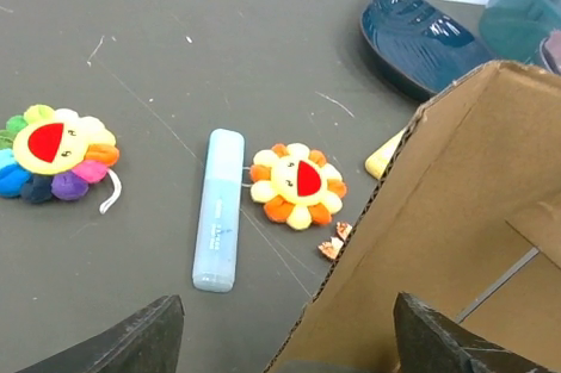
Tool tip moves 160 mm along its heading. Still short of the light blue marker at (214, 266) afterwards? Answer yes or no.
No.
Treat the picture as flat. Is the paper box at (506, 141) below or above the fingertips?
Above.
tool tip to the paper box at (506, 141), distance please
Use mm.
87 mm.
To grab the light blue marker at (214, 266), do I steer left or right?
Left.
